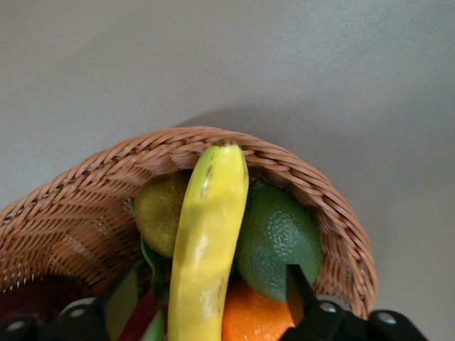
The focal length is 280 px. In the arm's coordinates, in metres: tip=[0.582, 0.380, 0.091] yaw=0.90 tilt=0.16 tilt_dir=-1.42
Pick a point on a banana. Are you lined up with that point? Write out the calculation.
Banana: pixel (207, 235)
Where the gripper would land: (211, 270)
Error right in the image ~ 0.000 m
Error up in the image ~ 0.024 m
Image right, in the arm's axes = (cos(yaw), sin(yaw)) = (cos(0.90), sin(0.90)) = (0.622, 0.783)
Image up, in the arm's axes = (-sin(yaw), cos(yaw)) = (-0.783, 0.622)
Move = error right * image right + error up * image up = 0.000 * (0.622, 0.783) + 0.024 * (-0.783, 0.622) = (-0.019, 0.015) m
Goal = tip + move = (0.582, 0.380) + (-0.019, 0.015) = (0.563, 0.395) m
Length of the move = sqrt((-0.019)**2 + 0.015**2) = 0.024 m
Lined up (within 0.02 m)? 0.024 >= 0.02, so no
